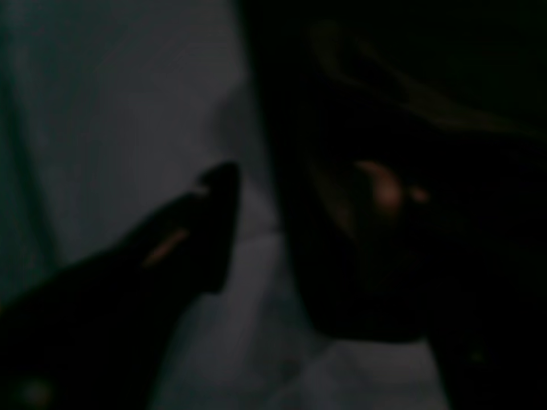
From the viewpoint of this photo, the point at (459, 104) is 16.7 cm away.
The point at (74, 244) sits 15.5 cm from the camera.
The distance between the camera and the point at (364, 85) comes out to 16.0 cm.
The depth at the point at (359, 370) is 17.0 cm.
The camera is separated from the point at (190, 83) by 16.1 cm.
Relative to the camera, the point at (338, 67) sits at a depth of 16.2 cm.
The estimated distance from the point at (225, 315) to the point at (359, 370) is 8.2 cm.
